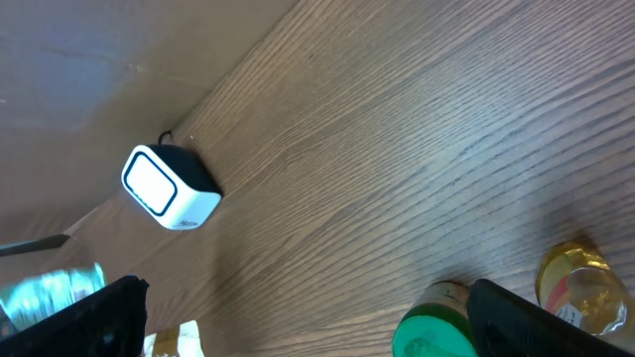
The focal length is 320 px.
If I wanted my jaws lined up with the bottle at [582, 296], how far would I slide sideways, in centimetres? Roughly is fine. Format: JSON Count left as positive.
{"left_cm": -17}
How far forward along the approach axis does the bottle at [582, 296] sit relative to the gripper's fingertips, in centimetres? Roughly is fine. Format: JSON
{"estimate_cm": 8}
